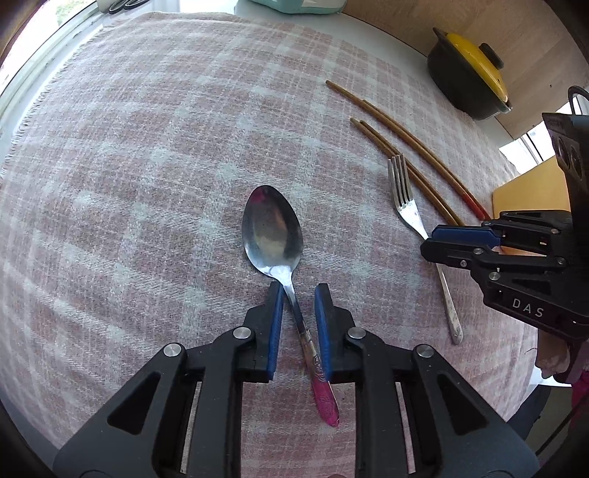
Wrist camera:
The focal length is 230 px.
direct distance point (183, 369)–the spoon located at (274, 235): 0.087 m
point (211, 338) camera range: 0.111 m
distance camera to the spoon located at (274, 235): 0.129 m
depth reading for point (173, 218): 0.118 m
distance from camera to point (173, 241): 0.116 m
